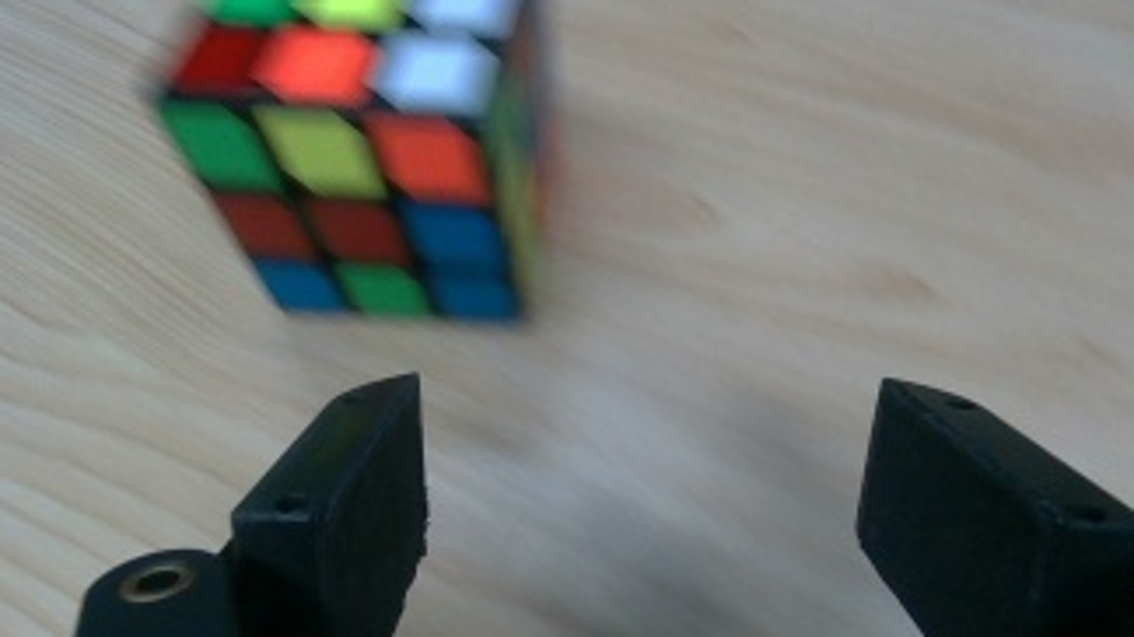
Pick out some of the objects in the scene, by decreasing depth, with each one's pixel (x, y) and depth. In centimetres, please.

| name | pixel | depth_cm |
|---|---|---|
| blue object | [295, 285] | 15.6 |
| blue object | [488, 299] | 15.3 |
| blue object | [446, 236] | 13.8 |

